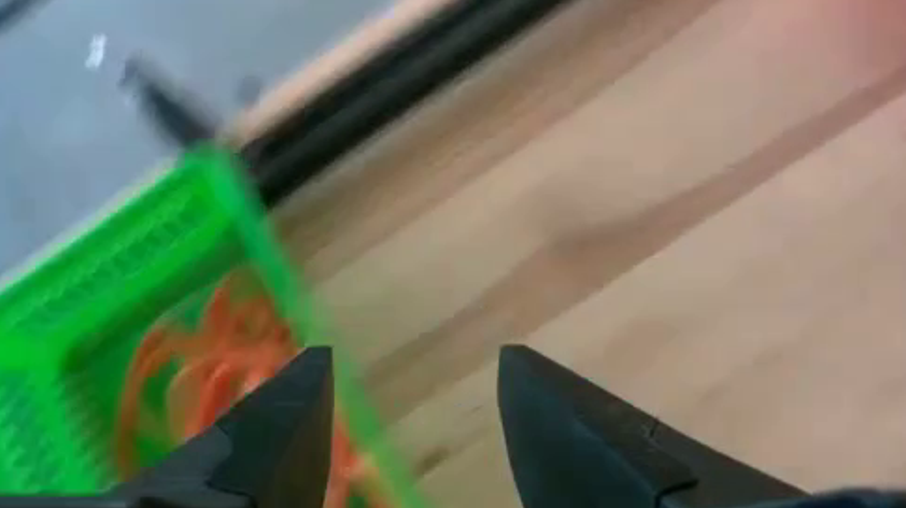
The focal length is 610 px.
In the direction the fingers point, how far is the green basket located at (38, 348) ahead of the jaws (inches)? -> 3.8in
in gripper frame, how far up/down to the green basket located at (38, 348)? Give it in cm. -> down by 4.5cm
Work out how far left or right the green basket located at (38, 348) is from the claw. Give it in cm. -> left by 12.9cm
